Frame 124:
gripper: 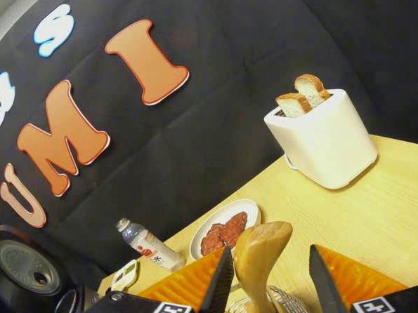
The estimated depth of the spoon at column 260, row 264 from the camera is 9.8 centimetres.
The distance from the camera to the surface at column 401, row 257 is 14.2 centimetres.
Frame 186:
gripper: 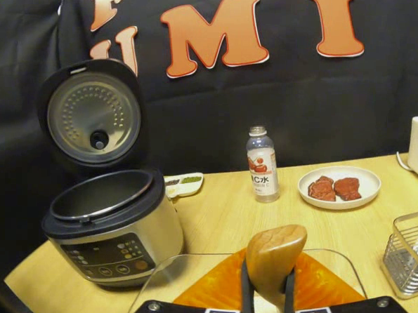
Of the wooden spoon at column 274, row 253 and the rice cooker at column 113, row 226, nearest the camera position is the wooden spoon.
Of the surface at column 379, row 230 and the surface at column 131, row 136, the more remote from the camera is the surface at column 131, row 136.
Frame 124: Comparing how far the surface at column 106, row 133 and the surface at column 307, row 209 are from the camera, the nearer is the surface at column 307, row 209.
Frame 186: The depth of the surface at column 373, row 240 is 24.6 centimetres.
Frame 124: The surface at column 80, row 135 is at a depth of 60.3 centimetres.
